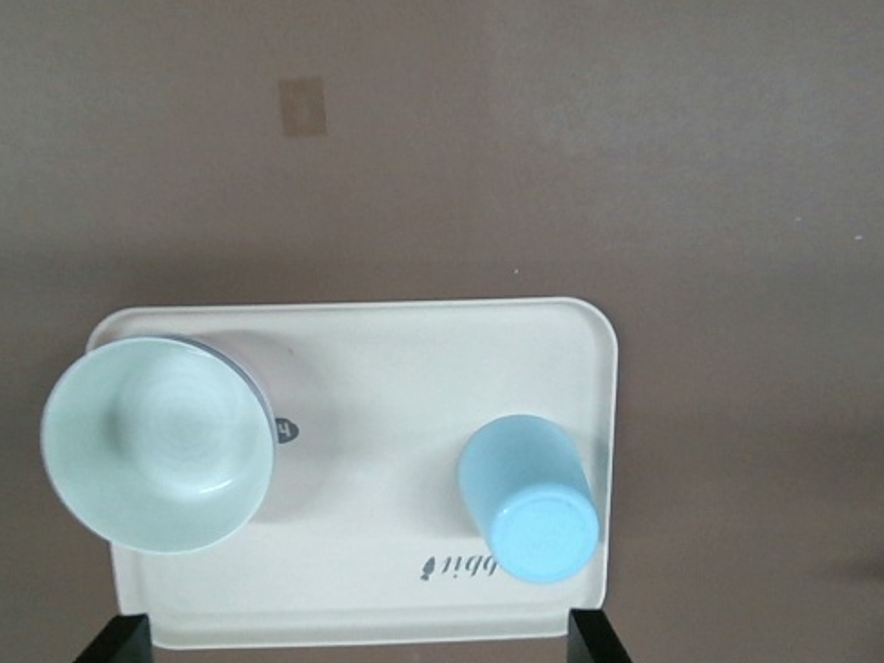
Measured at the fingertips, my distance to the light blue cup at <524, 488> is 19.4 centimeters.
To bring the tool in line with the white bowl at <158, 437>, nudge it left.
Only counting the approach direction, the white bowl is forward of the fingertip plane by 23.7 centimeters.
